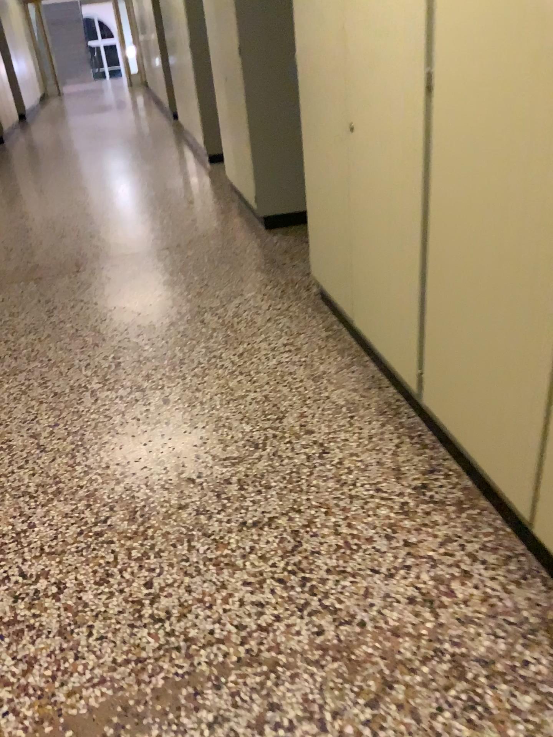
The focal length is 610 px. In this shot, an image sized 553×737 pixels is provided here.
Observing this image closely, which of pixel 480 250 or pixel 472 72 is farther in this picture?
pixel 480 250

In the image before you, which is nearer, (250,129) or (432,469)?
(432,469)

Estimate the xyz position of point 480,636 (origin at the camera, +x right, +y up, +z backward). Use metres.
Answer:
(0.50, -0.66, -1.47)

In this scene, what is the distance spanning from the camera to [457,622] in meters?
1.51

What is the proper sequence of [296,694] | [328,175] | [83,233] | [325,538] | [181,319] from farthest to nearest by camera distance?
[83,233] > [181,319] > [328,175] > [325,538] > [296,694]

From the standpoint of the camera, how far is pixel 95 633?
160 cm

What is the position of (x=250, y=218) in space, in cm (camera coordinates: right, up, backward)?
(-19, 107, -462)

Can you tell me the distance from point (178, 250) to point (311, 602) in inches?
121

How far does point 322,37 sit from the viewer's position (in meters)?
2.29

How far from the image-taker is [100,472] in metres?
2.19

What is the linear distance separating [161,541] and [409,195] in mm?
1320

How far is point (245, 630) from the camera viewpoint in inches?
61.5

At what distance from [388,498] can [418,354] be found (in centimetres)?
50

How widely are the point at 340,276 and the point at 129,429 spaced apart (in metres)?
1.16

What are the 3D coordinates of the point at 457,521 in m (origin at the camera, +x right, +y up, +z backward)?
(0.54, -0.47, -1.80)

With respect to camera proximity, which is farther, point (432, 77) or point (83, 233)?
point (83, 233)

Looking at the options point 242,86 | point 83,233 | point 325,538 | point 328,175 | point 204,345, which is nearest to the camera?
point 325,538

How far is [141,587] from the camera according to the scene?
1.71 m

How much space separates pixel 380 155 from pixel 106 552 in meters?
1.54

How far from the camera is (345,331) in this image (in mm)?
2902

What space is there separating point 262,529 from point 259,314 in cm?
156

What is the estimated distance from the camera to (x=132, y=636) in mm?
1580

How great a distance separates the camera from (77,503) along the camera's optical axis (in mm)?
2051
